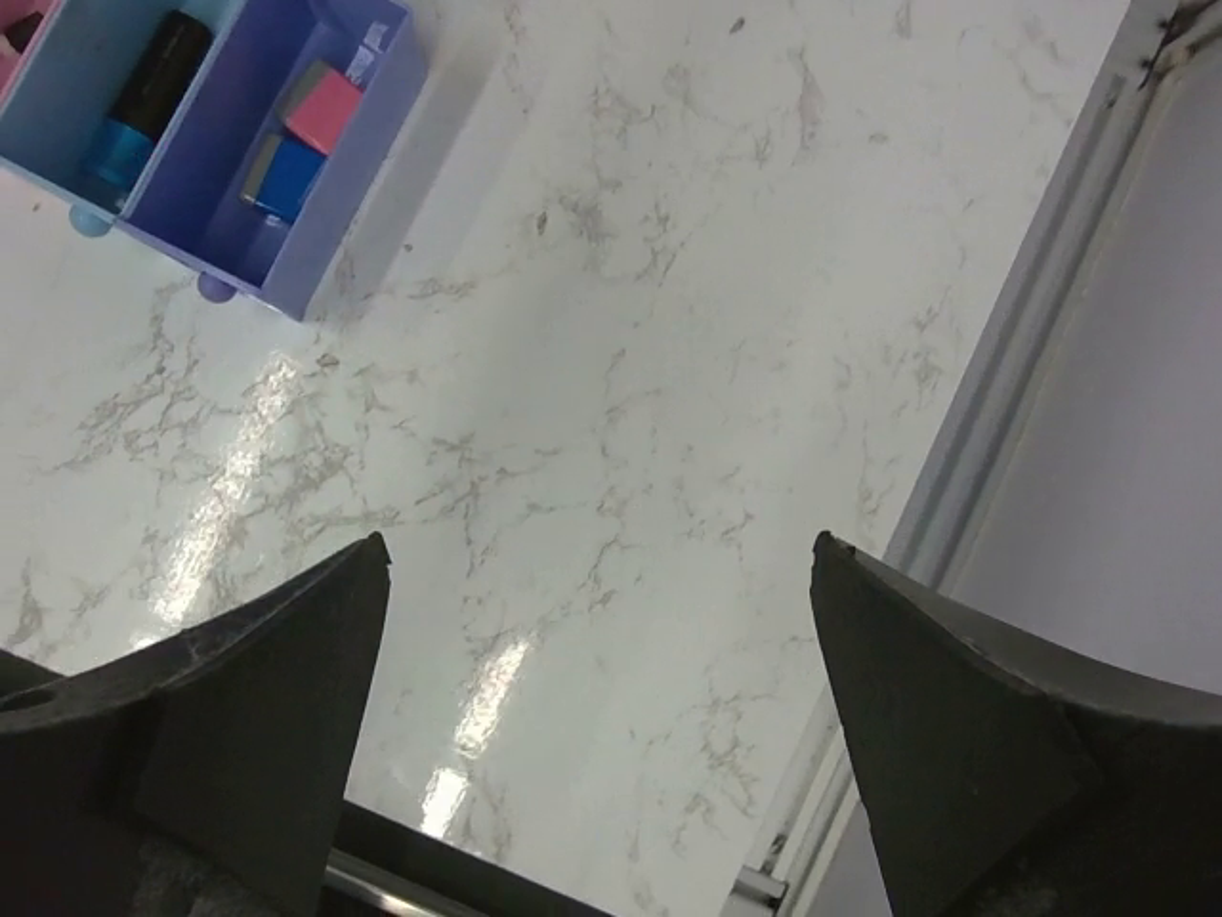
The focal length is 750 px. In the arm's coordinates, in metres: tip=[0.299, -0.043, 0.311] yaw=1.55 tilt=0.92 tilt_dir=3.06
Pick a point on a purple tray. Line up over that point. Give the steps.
Purple tray: at (340, 214)
Going straight down, the gripper lands at: (559, 523)
Gap right in the picture ≈ -0.124 m
Gap up in the picture ≈ 0.174 m
Picture right, in the arm's axes = (cos(yaw), sin(yaw)) = (cos(1.55), sin(1.55)) = (0.021, 1.000)
Picture up, in the arm's axes = (-sin(yaw), cos(yaw)) = (-1.000, 0.021)
Move = gap right · picture right + gap up · picture up = -0.124 · (0.021, 1.000) + 0.174 · (-1.000, 0.021) = (-0.177, -0.120) m
New position = tip + move = (0.299, -0.043) + (-0.177, -0.120) = (0.122, -0.163) m
Distance to move = √((-0.177)² + (-0.120)²) = 0.214 m
Lined up to begin with (within 0.02 m)? 0.214 ≥ 0.02, so no
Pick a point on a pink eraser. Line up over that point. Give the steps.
Pink eraser: at (325, 106)
Going straight down, the gripper lands at: (559, 523)
Gap right in the picture ≈ -0.132 m
Gap up in the picture ≈ 0.235 m
Picture right, in the arm's axes = (cos(yaw), sin(yaw)) = (cos(1.55), sin(1.55)) = (0.021, 1.000)
Picture up, in the arm's axes = (-sin(yaw), cos(yaw)) = (-1.000, 0.021)
Move = gap right · picture right + gap up · picture up = -0.132 · (0.021, 1.000) + 0.235 · (-1.000, 0.021) = (-0.238, -0.127) m
New position = tip + move = (0.299, -0.043) + (-0.238, -0.127) = (0.061, -0.170) m
Distance to move = √((-0.238)² + (-0.127)²) = 0.270 m
Lined up to begin with (within 0.02 m)? 0.270 ≥ 0.02, so no
